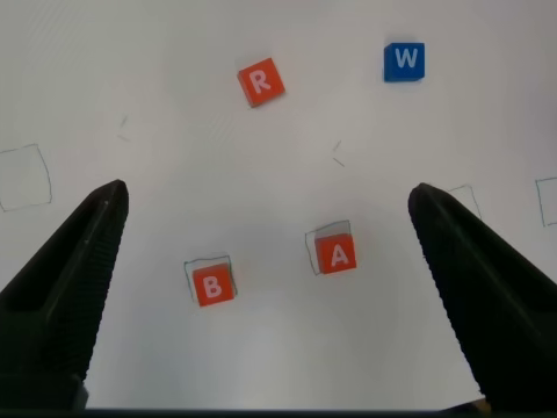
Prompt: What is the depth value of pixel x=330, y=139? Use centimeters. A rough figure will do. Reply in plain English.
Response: Seen from the camera, pixel x=330, y=139 lies at a depth of 34 cm.

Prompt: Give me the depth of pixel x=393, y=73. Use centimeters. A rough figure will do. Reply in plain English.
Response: Seen from the camera, pixel x=393, y=73 lies at a depth of 33 cm.

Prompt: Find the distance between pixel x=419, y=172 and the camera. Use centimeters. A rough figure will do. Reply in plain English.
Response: From the viewpoint of this photo, pixel x=419, y=172 is 36 cm away.

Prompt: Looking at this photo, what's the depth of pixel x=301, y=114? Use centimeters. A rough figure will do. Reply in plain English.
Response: Pixel x=301, y=114 is at a depth of 33 cm.

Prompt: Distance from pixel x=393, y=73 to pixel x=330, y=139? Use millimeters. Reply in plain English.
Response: distance from pixel x=330, y=139 to pixel x=393, y=73 is roughly 76 mm

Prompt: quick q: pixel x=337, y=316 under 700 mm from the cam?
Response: Yes.

